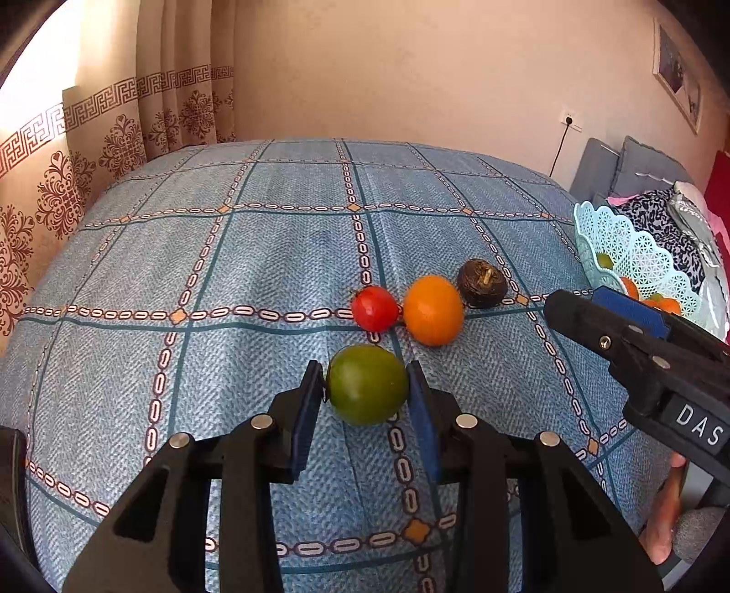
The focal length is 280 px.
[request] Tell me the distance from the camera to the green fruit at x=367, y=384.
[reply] 10.3 centimeters
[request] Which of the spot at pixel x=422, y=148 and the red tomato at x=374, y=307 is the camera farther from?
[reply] the spot at pixel x=422, y=148
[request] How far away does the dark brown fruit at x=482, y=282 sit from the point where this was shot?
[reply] 18.1 centimeters
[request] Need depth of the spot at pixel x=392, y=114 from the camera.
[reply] 93.2 centimeters
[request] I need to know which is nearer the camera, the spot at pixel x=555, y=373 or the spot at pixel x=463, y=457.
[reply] the spot at pixel x=463, y=457
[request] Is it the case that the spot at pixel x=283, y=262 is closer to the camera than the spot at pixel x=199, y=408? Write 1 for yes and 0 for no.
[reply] 0
